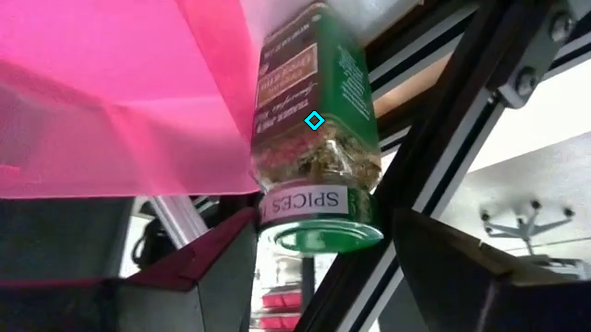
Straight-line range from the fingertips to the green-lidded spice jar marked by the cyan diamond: 1.4 inches.
